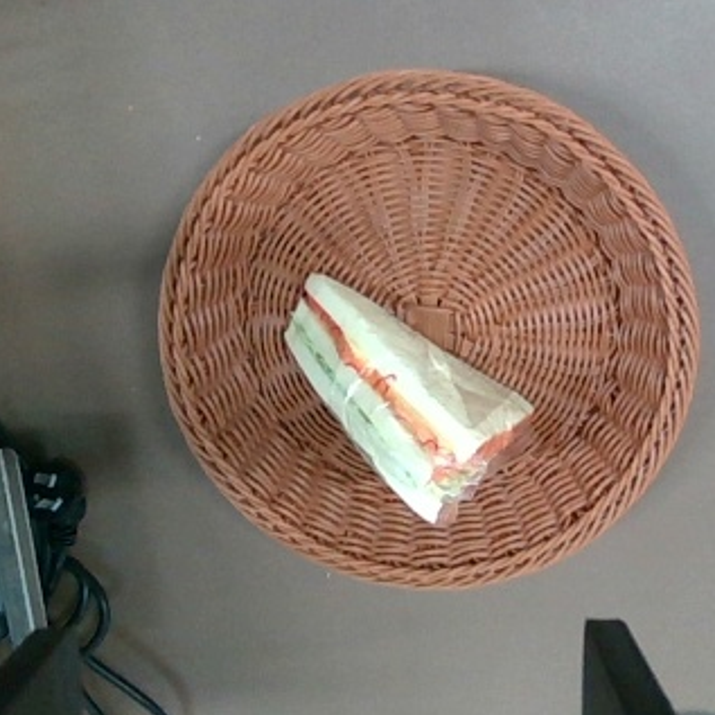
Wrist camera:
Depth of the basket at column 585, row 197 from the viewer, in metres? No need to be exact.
0.48 metres.
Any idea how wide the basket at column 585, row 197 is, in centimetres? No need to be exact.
29 centimetres.
